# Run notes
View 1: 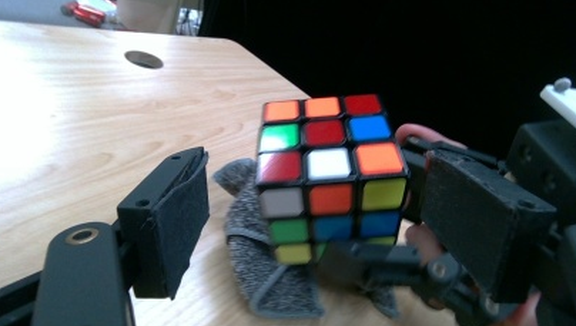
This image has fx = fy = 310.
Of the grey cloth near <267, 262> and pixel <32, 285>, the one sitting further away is the grey cloth near <267, 262>.
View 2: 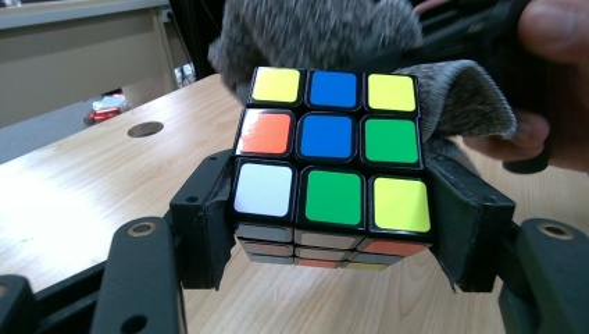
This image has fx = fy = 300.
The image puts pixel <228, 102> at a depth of 502 millimetres.
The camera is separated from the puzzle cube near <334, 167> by 88 millimetres.
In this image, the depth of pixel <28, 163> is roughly 361 millimetres.
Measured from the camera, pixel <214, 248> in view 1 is 234 millimetres away.
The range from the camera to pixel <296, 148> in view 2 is 91 millimetres.
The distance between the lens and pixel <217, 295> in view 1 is 207 millimetres.
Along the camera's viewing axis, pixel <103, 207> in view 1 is 219 millimetres out.
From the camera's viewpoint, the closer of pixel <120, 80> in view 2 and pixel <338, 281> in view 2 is pixel <338, 281> in view 2.
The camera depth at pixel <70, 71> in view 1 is 323 millimetres.
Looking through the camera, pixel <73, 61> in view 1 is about 338 millimetres away.
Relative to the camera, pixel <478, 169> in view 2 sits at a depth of 322 millimetres.
